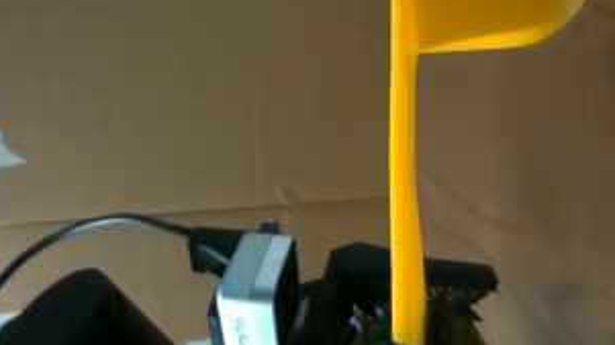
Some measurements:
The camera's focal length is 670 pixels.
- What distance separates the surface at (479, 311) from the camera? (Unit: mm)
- 712 mm
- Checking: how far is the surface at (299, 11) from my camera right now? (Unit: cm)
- 95 cm
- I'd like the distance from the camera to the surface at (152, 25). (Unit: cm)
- 93 cm
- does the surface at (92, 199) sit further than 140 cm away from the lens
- no
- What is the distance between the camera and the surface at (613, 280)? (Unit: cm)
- 43 cm
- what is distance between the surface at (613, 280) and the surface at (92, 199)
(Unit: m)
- 0.74 m
